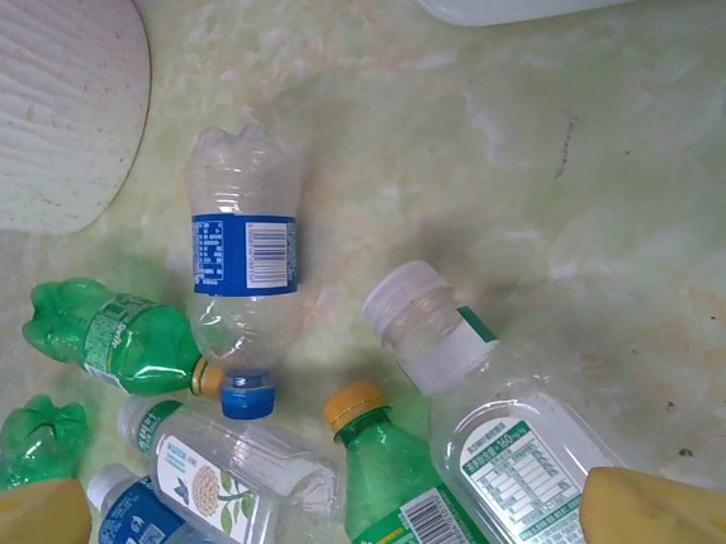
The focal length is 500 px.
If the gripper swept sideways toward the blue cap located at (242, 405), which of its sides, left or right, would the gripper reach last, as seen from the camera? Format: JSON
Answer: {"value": "left"}
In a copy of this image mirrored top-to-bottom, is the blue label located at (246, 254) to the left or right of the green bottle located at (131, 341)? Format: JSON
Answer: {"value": "right"}
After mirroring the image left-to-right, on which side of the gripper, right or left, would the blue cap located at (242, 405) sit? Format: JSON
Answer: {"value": "right"}
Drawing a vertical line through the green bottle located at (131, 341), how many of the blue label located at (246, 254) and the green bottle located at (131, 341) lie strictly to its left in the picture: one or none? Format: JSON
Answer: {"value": "none"}
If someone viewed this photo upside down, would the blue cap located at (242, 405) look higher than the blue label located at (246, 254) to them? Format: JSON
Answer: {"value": "yes"}
